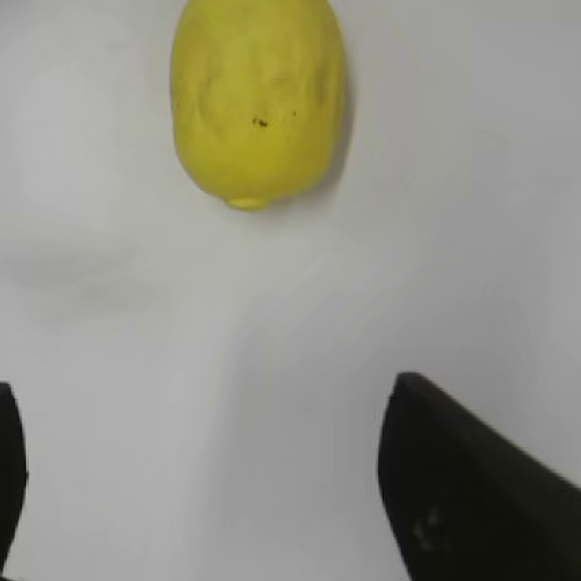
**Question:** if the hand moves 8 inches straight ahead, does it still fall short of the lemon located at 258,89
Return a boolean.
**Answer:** false

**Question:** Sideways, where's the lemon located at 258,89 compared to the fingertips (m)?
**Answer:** 0.020 metres right

